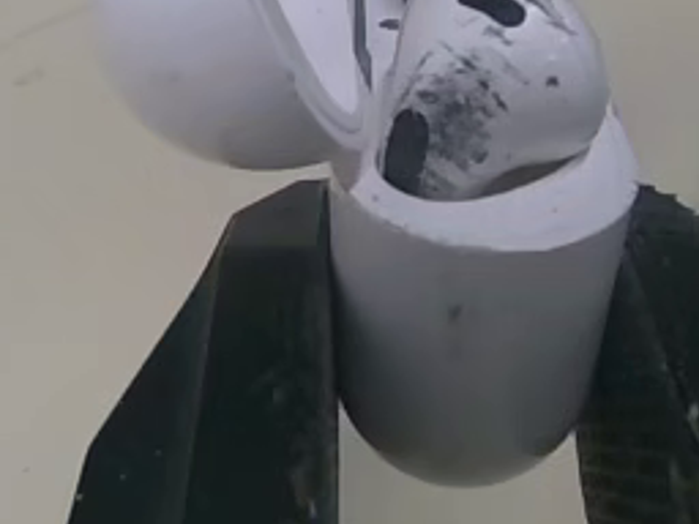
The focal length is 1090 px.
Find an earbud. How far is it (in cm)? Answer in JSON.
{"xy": [498, 72], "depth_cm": 6.5}
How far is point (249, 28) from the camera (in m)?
0.07
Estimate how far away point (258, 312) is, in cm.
6.8
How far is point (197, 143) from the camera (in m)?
0.07
